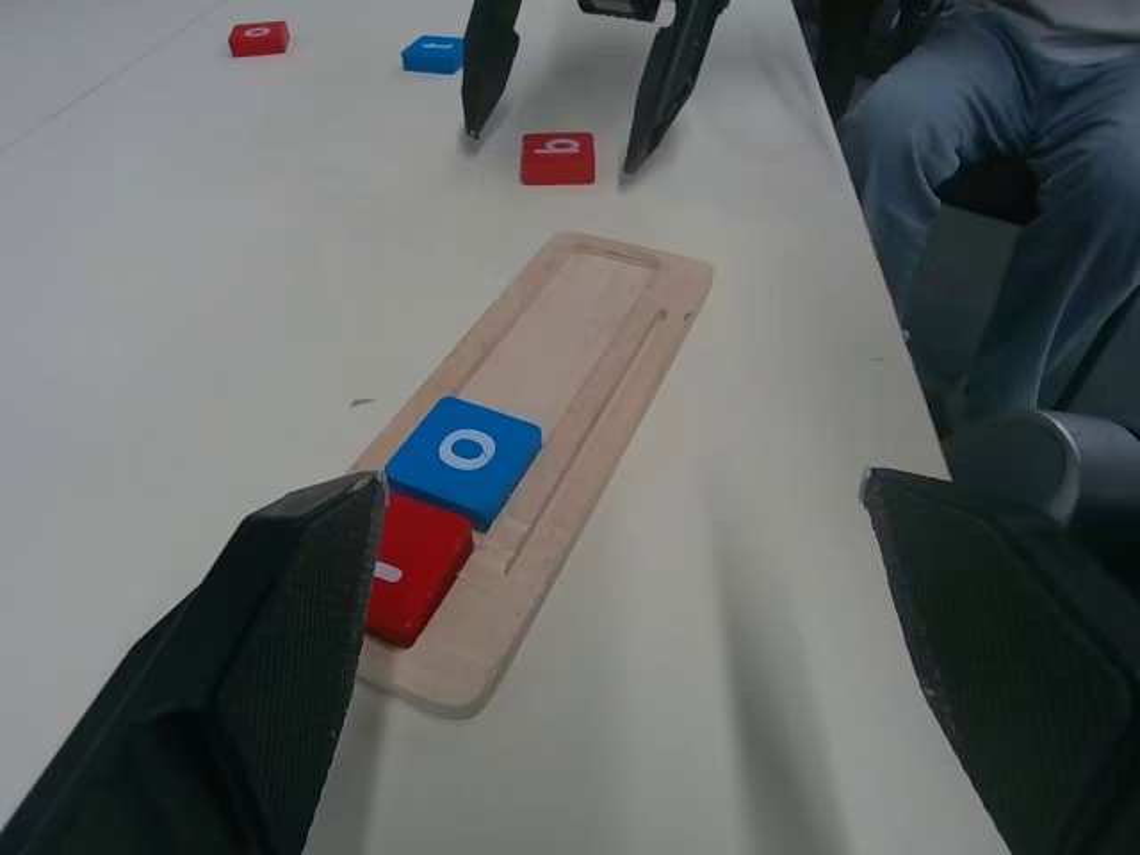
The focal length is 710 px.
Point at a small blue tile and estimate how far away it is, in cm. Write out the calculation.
Position in the image: (469, 453)
Edges: (413, 432), (517, 482)
Apparent size = √((517 - 413)² + (482 - 432)²) = 115 px
Physical size ≈ 2.8 cm
Distance from the camera = focal length · physical size / apparent size = 710 · 2.8 / 115 = 17.3 cm
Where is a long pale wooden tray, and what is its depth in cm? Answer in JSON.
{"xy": [572, 351], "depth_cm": 20.5}
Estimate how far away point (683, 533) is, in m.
0.168
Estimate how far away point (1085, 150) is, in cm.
87.7
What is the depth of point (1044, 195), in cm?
90.7
